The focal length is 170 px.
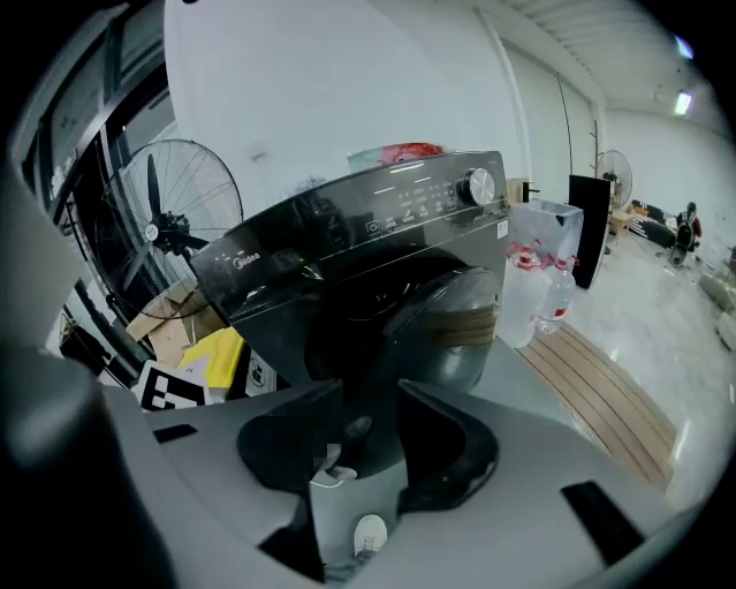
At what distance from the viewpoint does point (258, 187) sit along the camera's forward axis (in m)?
0.700

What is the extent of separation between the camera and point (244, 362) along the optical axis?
0.512m

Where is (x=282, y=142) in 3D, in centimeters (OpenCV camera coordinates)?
(-41.0, -73.1, 62.7)

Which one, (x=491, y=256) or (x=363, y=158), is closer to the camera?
(x=491, y=256)

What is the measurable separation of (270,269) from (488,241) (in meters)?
0.382

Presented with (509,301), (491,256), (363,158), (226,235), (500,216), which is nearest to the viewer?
(226,235)

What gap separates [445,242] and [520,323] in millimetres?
752

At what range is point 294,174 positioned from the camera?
0.714 metres

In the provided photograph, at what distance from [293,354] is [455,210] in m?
0.380

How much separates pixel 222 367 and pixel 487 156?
0.844 meters

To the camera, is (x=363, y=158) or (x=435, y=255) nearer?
(x=435, y=255)

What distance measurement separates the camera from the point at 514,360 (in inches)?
26.27

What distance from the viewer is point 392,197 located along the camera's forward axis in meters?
0.215

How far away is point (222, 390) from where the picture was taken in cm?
37.3

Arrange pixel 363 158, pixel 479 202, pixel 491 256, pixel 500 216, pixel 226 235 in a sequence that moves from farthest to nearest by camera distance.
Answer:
pixel 363 158 → pixel 491 256 → pixel 500 216 → pixel 479 202 → pixel 226 235

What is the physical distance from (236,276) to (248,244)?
5.3 cm

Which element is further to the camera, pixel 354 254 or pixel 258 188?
pixel 258 188

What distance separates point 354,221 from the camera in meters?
0.220

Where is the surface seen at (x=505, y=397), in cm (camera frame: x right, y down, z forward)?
(58.7, 44.1, 56.5)

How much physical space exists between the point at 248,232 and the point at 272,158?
0.792 metres

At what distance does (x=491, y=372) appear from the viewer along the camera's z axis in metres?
0.661

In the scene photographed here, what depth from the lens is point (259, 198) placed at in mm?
727

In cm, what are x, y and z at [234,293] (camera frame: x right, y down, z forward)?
(-20.9, -0.2, 23.4)
